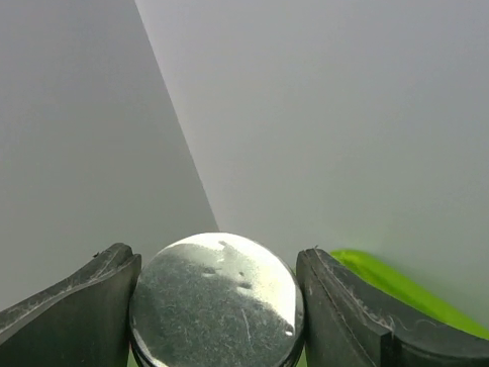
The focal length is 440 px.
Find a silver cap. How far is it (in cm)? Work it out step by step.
Pixel: (215, 309)
Opposite edges: (129, 321), (303, 321)
Span in the image = 303 - 129 = 174 px
Physical span: about 4.6 cm
Depth = focal length * physical span / span in the image = 440 * 4.6 / 174 = 11.6 cm
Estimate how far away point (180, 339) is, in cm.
11.4
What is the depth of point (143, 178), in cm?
59.8
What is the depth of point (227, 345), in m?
0.11
